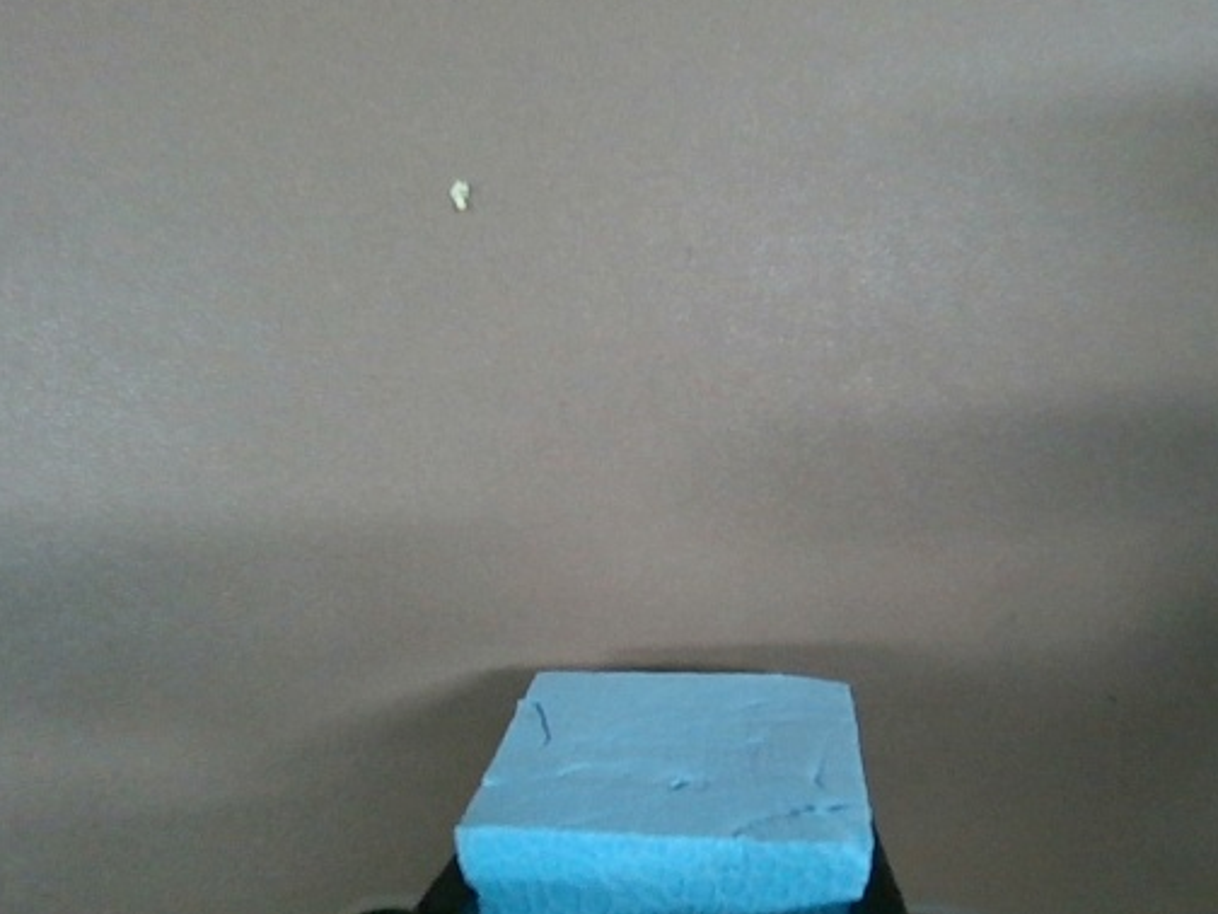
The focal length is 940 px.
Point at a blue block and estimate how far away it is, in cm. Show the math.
Location: (668, 840)
Edge pixels: (477, 888), (861, 888)
Size in the image = 861 - 477 = 384 px
Physical size ≈ 5.0 cm
Distance = focal length × physical size / size in the image = 940 × 5.0 / 384 = 12.2 cm
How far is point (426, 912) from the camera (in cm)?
12.2
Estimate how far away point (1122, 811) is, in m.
0.226
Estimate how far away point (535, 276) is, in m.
0.193
